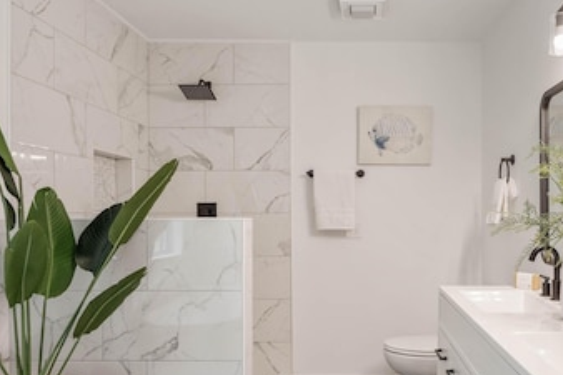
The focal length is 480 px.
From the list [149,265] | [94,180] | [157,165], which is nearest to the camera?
[149,265]

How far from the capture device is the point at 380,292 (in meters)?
3.23

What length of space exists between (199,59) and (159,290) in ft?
6.35

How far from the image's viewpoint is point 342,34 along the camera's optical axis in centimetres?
323

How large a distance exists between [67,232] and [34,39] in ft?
3.80

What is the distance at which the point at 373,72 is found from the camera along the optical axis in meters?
3.33

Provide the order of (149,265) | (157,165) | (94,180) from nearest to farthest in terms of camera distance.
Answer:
(149,265) → (94,180) → (157,165)

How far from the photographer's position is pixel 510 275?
2438mm

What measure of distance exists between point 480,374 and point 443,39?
8.25ft

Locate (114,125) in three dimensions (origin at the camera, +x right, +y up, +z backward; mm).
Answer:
(-958, 355, -3135)

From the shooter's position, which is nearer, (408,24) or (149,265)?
(149,265)

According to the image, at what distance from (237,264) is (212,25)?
5.96 feet

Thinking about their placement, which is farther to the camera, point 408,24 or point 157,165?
point 157,165

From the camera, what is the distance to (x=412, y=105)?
326cm

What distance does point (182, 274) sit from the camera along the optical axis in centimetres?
209

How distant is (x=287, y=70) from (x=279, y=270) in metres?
1.37

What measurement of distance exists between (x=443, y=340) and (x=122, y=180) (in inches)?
89.7

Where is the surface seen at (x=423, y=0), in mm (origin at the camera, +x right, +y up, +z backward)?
(802, 1036, -2662)

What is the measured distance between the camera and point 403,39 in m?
3.24

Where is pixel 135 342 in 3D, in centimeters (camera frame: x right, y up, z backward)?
(-59, -65, -212)

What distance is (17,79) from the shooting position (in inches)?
93.5

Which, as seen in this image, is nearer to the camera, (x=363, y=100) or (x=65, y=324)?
(x=65, y=324)

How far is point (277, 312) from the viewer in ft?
10.9
